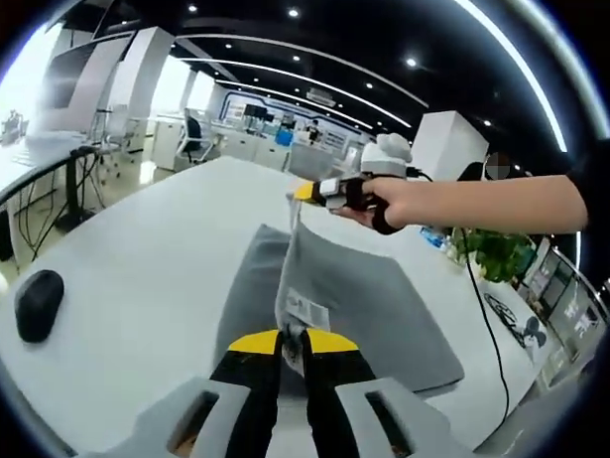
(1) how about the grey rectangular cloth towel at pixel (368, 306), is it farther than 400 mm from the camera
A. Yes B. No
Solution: B
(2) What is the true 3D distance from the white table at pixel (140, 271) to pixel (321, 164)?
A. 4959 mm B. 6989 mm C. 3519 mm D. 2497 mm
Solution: D
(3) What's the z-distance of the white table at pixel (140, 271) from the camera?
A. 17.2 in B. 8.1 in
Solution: B
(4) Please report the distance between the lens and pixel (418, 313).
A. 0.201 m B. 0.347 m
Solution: B
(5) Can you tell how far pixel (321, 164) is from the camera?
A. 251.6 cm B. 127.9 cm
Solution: A
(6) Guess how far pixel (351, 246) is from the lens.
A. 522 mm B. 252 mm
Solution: A
